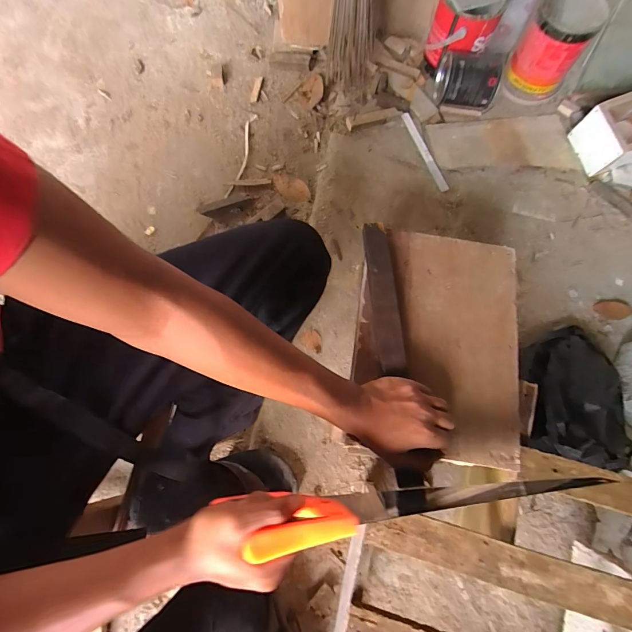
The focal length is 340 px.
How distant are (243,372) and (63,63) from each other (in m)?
1.187

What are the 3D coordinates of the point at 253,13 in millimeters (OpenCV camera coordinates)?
(-189, -911, 1030)

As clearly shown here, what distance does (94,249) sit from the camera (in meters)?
0.215

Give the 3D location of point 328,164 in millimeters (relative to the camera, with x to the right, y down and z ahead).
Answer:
(30, -369, 834)

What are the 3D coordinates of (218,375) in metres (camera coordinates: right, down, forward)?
(-0.089, 0.054, 0.312)

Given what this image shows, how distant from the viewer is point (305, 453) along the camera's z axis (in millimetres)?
632

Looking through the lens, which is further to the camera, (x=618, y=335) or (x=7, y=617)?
(x=618, y=335)

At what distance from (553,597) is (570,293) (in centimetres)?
57.1

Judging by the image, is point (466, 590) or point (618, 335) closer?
point (466, 590)

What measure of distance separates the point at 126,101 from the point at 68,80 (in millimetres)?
206

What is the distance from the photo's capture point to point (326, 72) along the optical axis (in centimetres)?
96.3

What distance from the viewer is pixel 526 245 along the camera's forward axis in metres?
0.763

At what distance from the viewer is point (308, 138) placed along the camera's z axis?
0.883 metres

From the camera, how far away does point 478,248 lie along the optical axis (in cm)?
52.3

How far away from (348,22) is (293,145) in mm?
305

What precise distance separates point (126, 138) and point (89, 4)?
20.60 inches

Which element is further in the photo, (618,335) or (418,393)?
(618,335)

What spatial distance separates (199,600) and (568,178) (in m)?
1.116

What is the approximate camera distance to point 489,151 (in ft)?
2.659

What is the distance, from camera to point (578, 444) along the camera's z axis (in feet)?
1.785

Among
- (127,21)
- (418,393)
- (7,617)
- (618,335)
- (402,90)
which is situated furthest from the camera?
(127,21)

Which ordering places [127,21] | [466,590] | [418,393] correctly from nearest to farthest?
1. [418,393]
2. [466,590]
3. [127,21]

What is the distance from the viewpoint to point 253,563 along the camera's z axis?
0.278 metres
